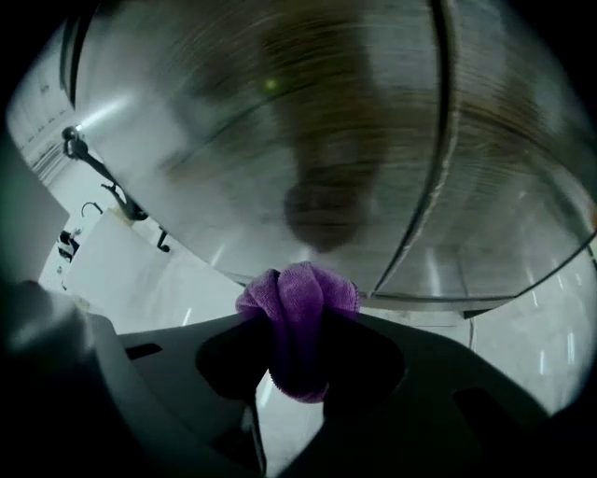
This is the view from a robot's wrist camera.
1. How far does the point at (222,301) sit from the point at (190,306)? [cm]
roughly 20 centimeters
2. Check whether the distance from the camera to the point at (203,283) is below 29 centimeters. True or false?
false
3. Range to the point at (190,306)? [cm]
It's roughly 52 centimeters from the lens.
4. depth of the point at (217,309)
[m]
Roughly 0.50 meters.
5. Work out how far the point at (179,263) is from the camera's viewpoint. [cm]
Approximately 72 centimeters.
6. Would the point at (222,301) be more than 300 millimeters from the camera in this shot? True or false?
true
